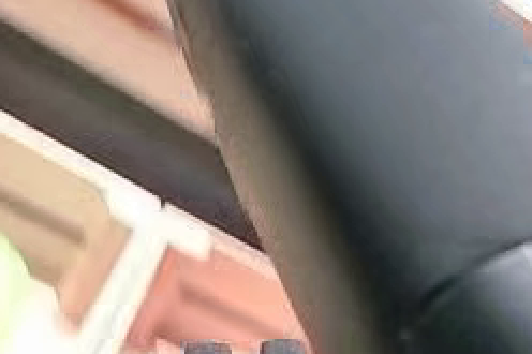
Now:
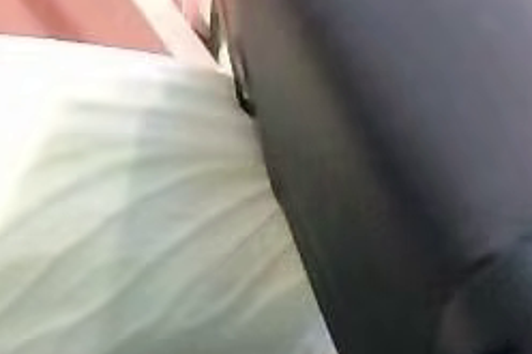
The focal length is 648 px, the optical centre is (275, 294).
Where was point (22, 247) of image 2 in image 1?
out of view
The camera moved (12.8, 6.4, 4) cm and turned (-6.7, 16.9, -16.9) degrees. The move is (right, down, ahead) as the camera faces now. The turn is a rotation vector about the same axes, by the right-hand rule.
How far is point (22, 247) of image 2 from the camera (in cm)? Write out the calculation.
Same point in image 1: out of view, so can't triangulate
Depth: about 8.6 cm
